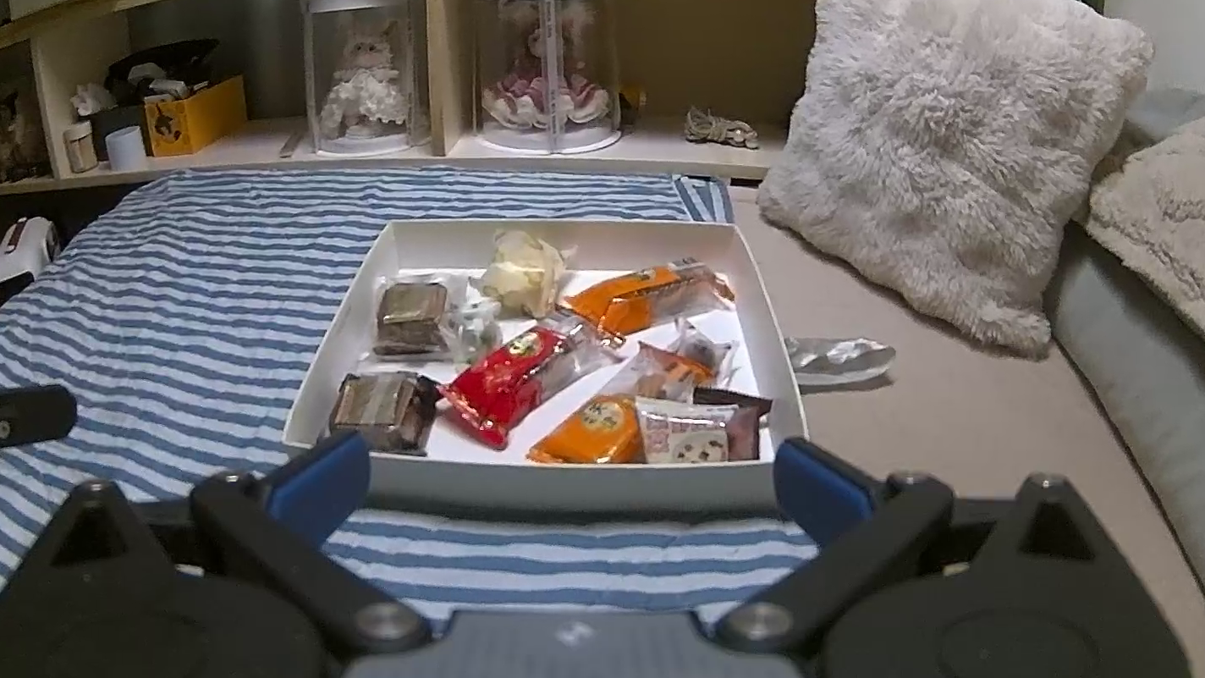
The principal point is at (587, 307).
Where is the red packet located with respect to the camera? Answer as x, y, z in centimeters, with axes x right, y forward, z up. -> -3.7, 42.3, -5.5
